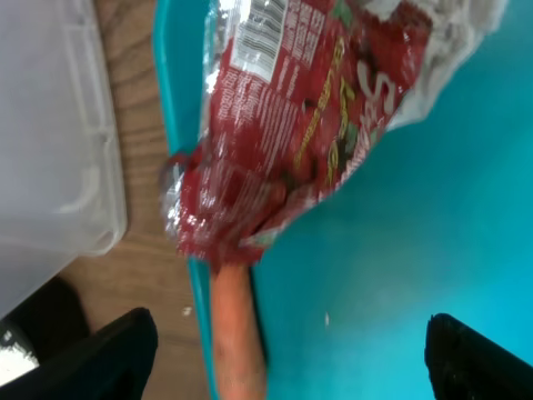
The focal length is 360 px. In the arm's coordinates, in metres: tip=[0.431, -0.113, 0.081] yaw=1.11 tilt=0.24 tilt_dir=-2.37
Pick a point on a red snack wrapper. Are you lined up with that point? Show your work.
Red snack wrapper: at (317, 71)
Spot straight below the gripper: (331, 208)
Offset right in the image ≈ -0.003 m
Offset up in the image ≈ 0.063 m
Image right, in the arm's axes = (cos(yaw), sin(yaw)) = (cos(1.11), sin(1.11)) = (0.445, 0.896)
Image up, in the arm's axes = (-sin(yaw), cos(yaw)) = (-0.896, 0.445)
Move = offset right × image right + offset up × image up = -0.003 × (0.445, 0.896) + 0.063 × (-0.896, 0.445) = (-0.058, 0.025) m
Goal = tip + move = (0.431, -0.113) + (-0.058, 0.025) = (0.373, -0.088) m
Length of the move = √((-0.058)² + 0.025²) = 0.063 m
Lined up (within 0.02 m)? 0.063 ≥ 0.02, so no
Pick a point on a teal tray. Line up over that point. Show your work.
Teal tray: at (482, 227)
Spot straight below the gripper: (331, 208)
Offset right in the image ≈ 0.067 m
Offset up in the image ≈ -0.002 m
Image right, in the arm's axes = (cos(yaw), sin(yaw)) = (cos(1.11), sin(1.11)) = (0.445, 0.896)
Image up, in the arm's axes = (-sin(yaw), cos(yaw)) = (-0.896, 0.445)
Move = offset right × image right + offset up × image up = 0.067 × (0.445, 0.896) + (-0.002) × (-0.896, 0.445) = (0.032, 0.059) m
Goal = tip + move = (0.431, -0.113) + (0.032, 0.059) = (0.463, -0.054) m
Length of the move = √(0.032² + 0.059²) = 0.067 m
Lined up to begin with (within 0.02 m)? 0.067 ≥ 0.02, so no
